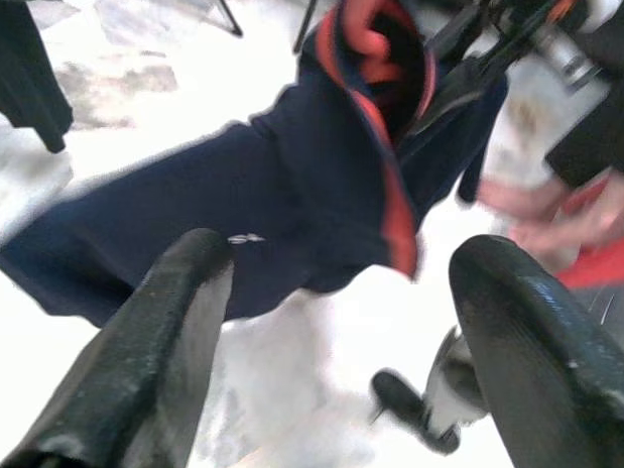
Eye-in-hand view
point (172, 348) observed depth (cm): 6.0
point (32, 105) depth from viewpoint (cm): 73.8
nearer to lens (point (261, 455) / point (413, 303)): point (261, 455)
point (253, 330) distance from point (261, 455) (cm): 22.1
